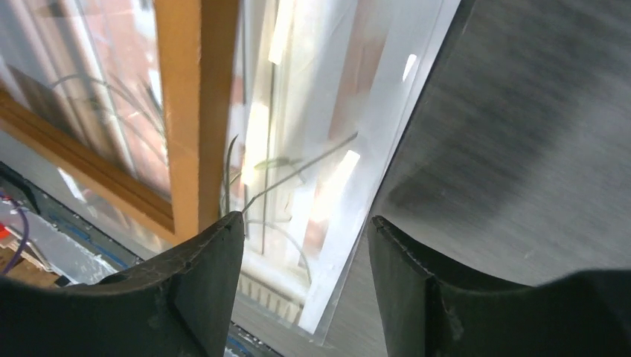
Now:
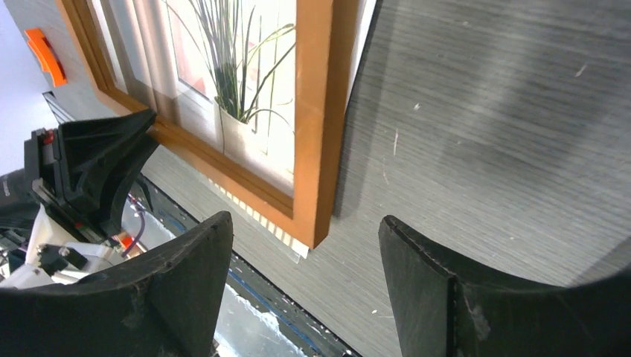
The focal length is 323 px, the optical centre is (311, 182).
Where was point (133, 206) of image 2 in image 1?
[7, 202]
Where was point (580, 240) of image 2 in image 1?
hidden
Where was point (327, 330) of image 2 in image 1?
[260, 341]
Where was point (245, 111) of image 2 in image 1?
hidden
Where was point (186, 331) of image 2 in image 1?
on the gripper
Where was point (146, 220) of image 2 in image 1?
[29, 219]
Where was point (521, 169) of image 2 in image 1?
hidden
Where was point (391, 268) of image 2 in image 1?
on the gripper
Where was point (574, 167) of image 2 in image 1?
hidden
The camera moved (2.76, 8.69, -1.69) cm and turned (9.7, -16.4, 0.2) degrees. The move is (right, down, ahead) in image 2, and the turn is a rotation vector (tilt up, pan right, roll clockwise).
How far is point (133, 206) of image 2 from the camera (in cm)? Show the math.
Same point in image 1: (7, 202)
Lens distortion: small
Corrected for the turn = (7, 202) rotated by (-9.7, 16.4, -0.2) degrees = (143, 250)
Disparity in y = 250 − 206 = 44 px
Pixels from centre = 250 − 182 = 68 px
Depth = (focal length × move down − pixels from centre × move ahead) ÷ disparity = (323 × 8.69 − 68 × (-1.69)) ÷ 44 = (2806.87 − (-114.92)) ÷ 44 = 2921.79 ÷ 44 = 66.4 cm
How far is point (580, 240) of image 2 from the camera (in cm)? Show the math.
Same point in image 1: hidden, so can't triangulate
Depth by eye ≈ 14.0 cm
